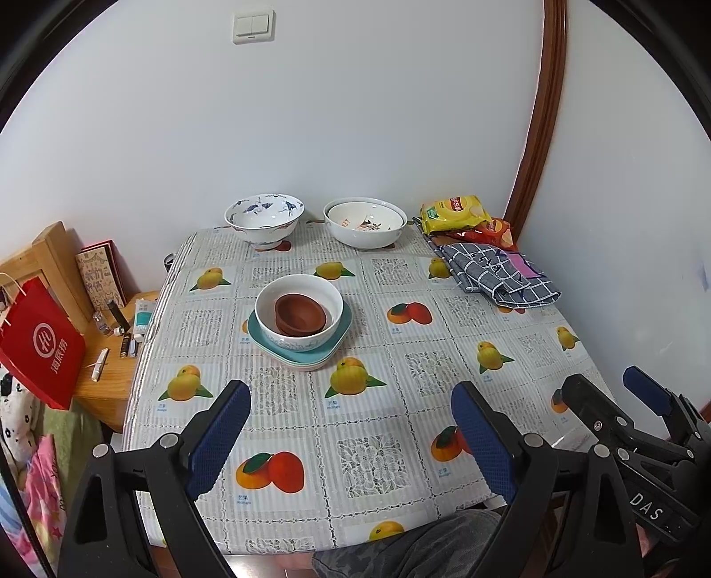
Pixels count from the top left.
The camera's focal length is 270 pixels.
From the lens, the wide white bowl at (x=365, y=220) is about 26 inches away.
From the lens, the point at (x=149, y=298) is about 27 inches away.
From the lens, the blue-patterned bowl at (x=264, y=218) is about 24 inches away.
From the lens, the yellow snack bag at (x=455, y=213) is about 25 inches away.
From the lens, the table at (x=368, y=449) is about 12 inches away.
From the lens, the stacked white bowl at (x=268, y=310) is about 15 inches away.
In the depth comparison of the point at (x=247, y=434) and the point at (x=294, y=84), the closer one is the point at (x=247, y=434).
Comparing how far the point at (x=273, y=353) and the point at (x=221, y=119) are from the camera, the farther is the point at (x=221, y=119).
